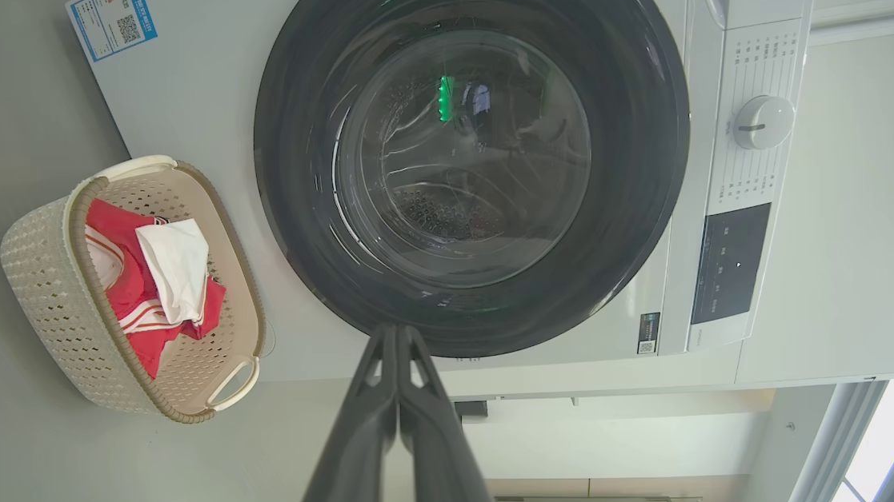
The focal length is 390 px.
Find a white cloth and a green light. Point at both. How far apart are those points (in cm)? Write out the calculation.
White cloth: pixel (174, 244), depth ≈ 45.3 cm
Green light: pixel (443, 80), depth ≈ 48.0 cm
Offset across the image ≈ 38.1 cm
Depth offset = 48.0 - 45.3 = 2.7 cm
Distance = sqrt(offset across the image^2 + depth offset^2) = sqrt(38.1^2 + 2.7^2) = 38.2 cm
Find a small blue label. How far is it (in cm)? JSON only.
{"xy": [113, 20], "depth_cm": 44.4}
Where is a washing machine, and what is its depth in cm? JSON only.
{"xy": [490, 153], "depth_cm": 50.4}
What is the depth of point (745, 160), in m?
0.428
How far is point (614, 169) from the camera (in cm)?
42.6
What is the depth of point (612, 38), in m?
0.375
